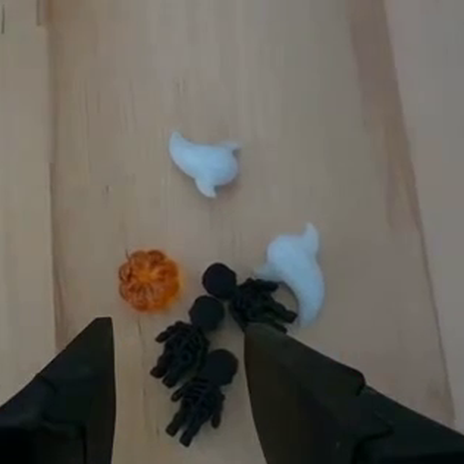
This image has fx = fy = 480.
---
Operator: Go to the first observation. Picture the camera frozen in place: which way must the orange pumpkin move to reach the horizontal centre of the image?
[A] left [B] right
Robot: [B] right
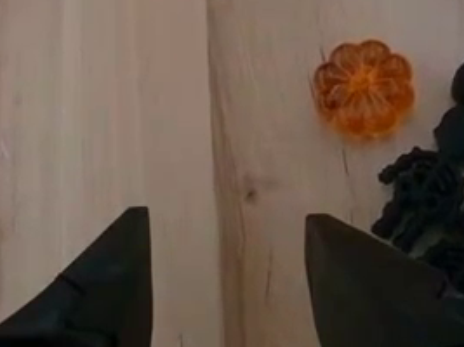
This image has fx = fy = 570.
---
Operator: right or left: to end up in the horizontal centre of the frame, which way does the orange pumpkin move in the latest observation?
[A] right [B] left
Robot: [B] left
